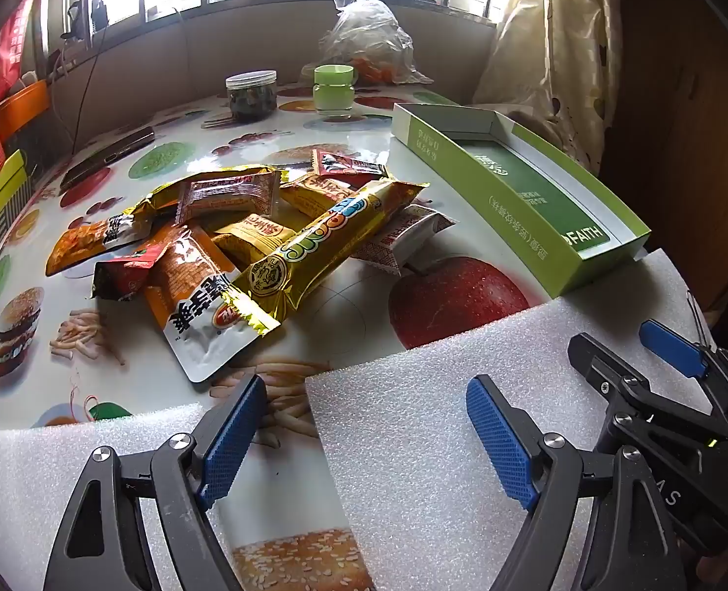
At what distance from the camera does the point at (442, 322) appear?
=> 14.7 cm
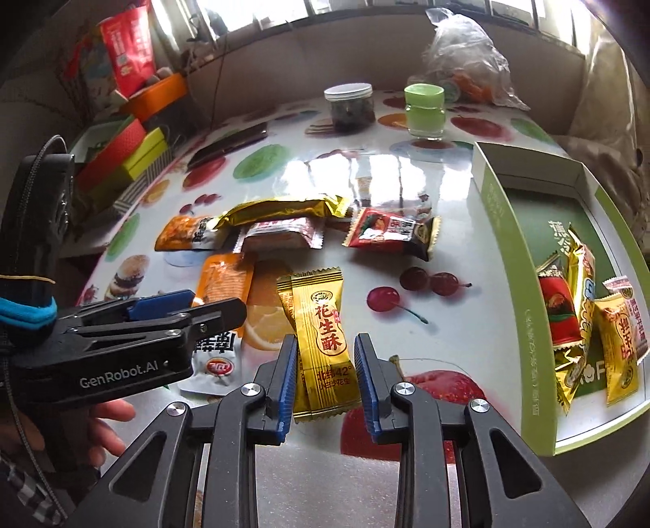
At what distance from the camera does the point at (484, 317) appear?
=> 12.9 cm
